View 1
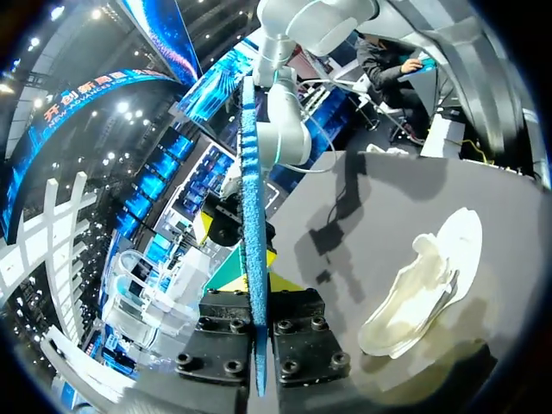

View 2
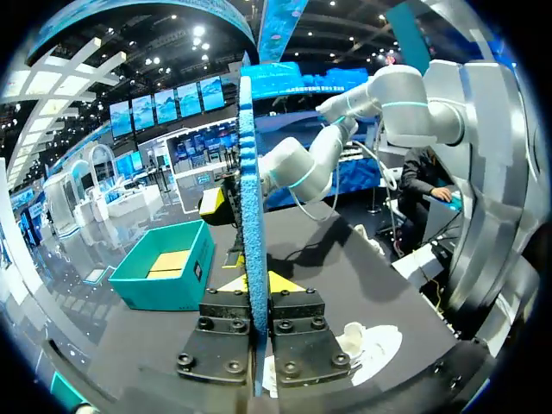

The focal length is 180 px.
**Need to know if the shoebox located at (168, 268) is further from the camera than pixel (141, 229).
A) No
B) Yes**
A

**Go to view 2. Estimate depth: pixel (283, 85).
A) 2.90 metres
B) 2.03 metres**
B

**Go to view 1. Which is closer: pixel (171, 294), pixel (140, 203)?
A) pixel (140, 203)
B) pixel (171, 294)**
B

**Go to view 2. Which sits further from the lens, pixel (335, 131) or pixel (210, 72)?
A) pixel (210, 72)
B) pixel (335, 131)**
A

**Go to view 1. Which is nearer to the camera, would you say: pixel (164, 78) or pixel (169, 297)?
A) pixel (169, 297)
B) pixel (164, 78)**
B

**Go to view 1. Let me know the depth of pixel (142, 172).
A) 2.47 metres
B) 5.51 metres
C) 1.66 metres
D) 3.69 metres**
B

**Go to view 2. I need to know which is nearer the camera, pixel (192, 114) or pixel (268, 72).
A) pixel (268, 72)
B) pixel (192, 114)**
A

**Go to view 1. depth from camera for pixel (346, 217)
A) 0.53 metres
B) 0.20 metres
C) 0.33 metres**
A

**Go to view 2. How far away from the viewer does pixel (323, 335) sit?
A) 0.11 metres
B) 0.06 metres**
B

